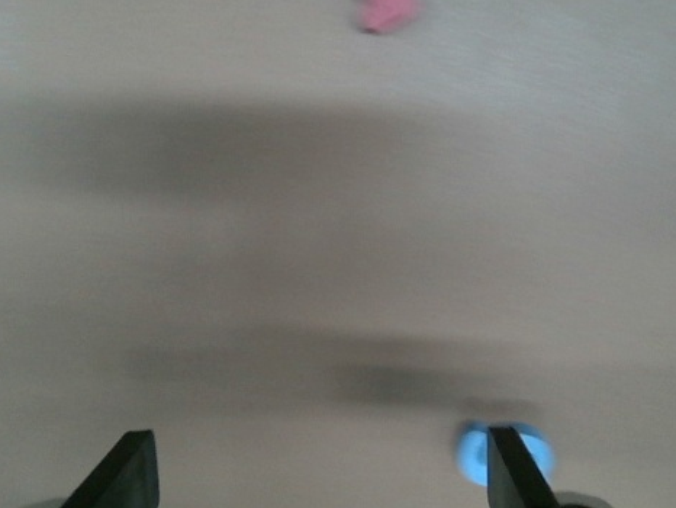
The round blue letter at (473,441) lies roughly 7.4 centimeters from the fingertips.
